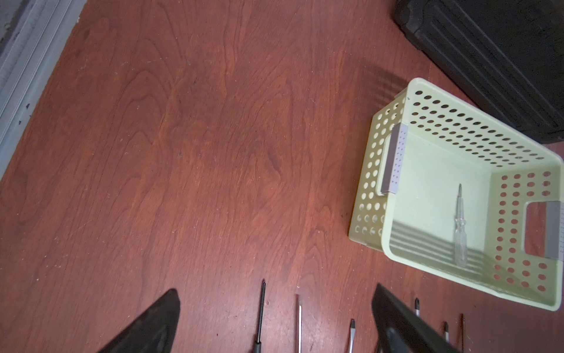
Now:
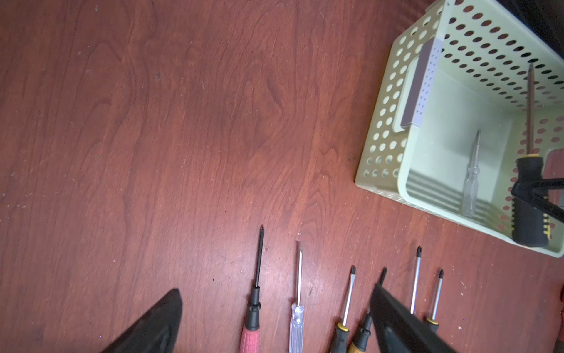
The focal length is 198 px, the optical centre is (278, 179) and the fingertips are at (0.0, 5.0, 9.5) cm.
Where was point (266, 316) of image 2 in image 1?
out of view
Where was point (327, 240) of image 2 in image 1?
[325, 293]
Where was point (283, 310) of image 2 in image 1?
out of view
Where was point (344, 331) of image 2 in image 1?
out of view
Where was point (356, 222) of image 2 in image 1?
[352, 274]
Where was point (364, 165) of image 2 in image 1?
[355, 221]
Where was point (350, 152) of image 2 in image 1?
[342, 209]
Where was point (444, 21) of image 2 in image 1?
[406, 110]
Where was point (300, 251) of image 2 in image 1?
[300, 304]
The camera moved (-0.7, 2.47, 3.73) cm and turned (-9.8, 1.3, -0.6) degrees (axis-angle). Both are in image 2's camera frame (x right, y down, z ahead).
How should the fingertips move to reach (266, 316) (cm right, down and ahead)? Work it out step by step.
In image 1: out of view, so can't triangulate
Estimated depth ≈ 24.6 cm
Right of the camera ≈ -1.6 cm
Down from the camera ≈ 15.9 cm
From the fingertips = (right, down, depth) - fingertips = (-1.6, 15.9, 24.6) - (0.0, 5.0, 9.5) = (-1.6, 10.9, 15.1) cm
Between the fingers? no
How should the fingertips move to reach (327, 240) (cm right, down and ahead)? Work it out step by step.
In image 1: (325, 293)
Lens distortion: small, but non-square pixels can throw off triangulation
Estimated depth ≈ 26.1 cm
Right of the camera ≈ 6.4 cm
Down from the camera ≈ 7.6 cm
From the fingertips = (right, down, depth) - fingertips = (6.4, 7.6, 26.1) - (0.0, 5.0, 9.5) = (6.4, 2.6, 16.6) cm
Between the fingers? no
